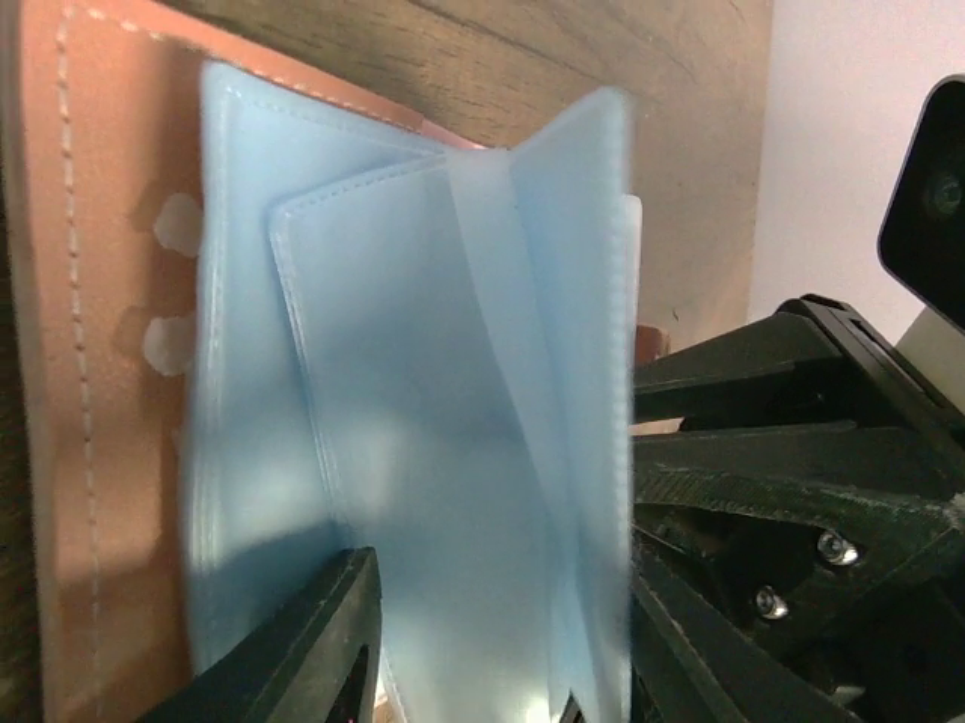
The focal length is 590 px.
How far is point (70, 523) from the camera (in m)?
0.061
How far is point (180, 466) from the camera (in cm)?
7.1
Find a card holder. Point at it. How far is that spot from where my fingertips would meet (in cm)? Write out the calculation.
Where the fingertips would meet: at (492, 581), depth ≈ 9.5 cm
Card holder: at (410, 390), depth ≈ 9.2 cm
Forward = object depth - fingertip depth = 9.2 - 9.5 = -0.3 cm
Right of the fingertips ≈ -1.3 cm
Down from the fingertips ≈ -3.1 cm
Total distance = √(forward² + right² + down²) = √((-0.3)² + (-1.3)² + (-3.1)²) = 3.4 cm
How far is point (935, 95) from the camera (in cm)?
11.2
